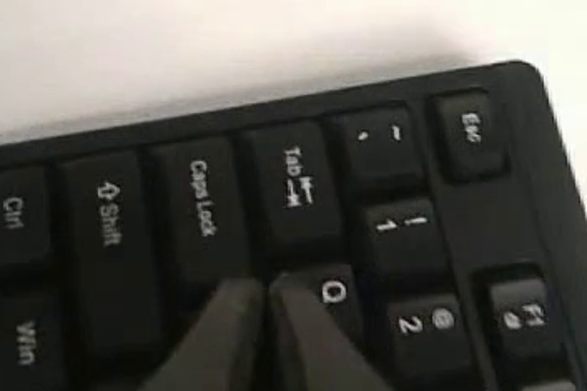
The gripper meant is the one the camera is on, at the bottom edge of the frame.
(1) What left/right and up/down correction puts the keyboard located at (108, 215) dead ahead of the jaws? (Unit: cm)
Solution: left by 3.1, up by 0.3
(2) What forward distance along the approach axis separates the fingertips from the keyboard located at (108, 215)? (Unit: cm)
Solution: 5.1
